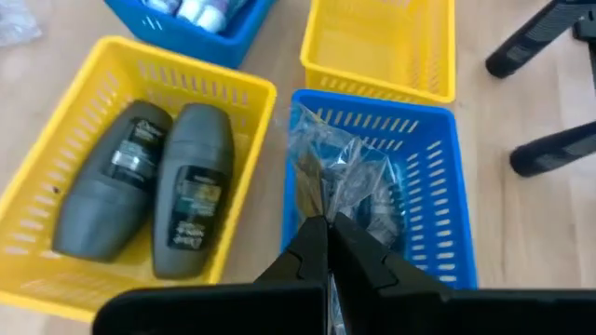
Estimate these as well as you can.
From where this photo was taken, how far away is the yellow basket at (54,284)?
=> The depth is 15.6 cm.
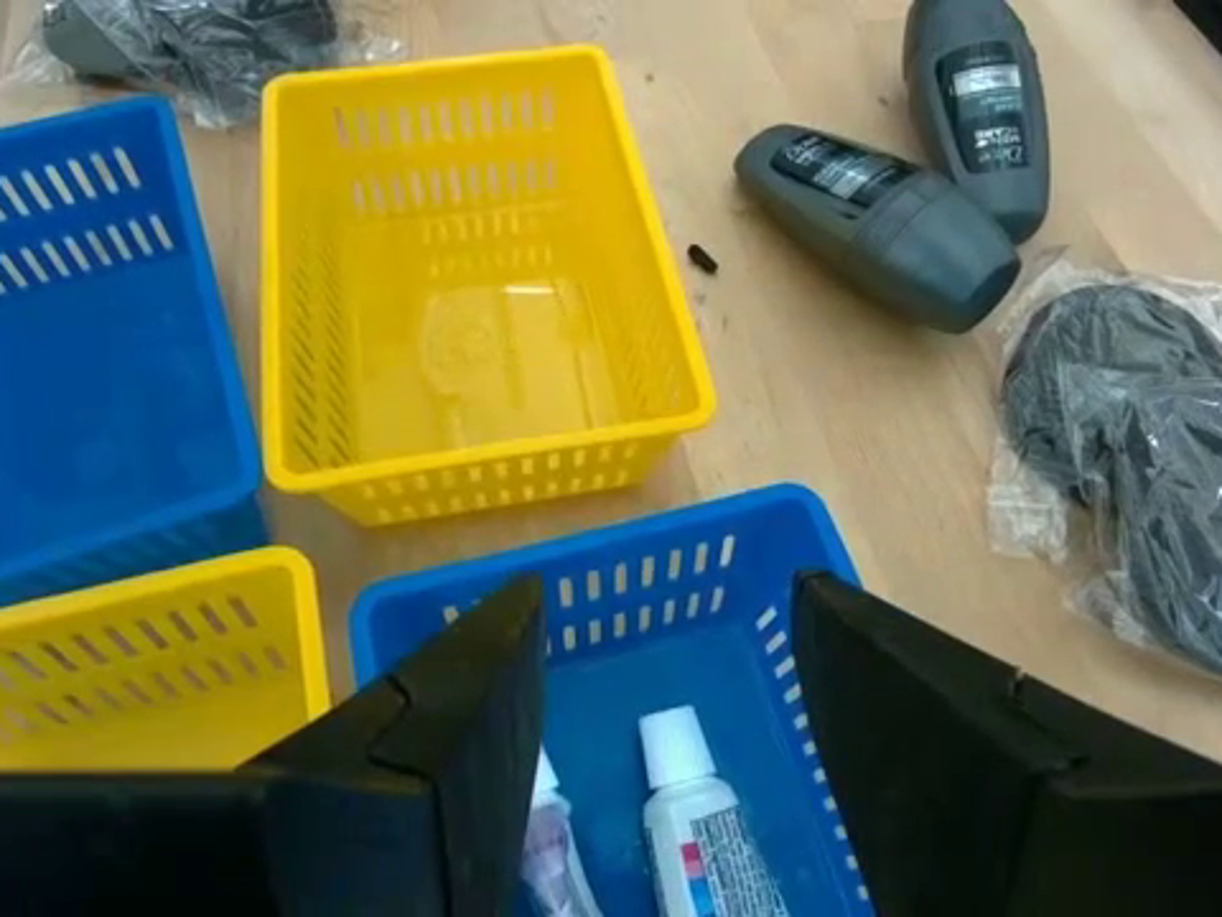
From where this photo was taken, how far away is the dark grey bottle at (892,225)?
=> The depth is 26.7 cm.
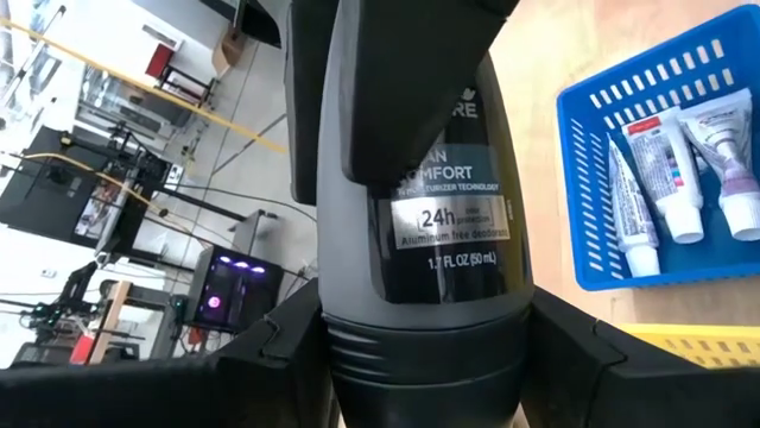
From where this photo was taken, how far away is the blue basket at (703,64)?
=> The depth is 24.6 cm.
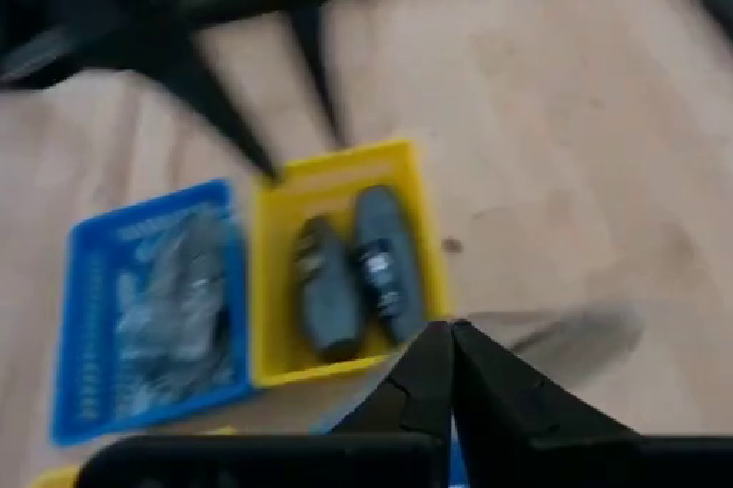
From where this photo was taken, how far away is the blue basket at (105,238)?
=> The depth is 32.3 cm.
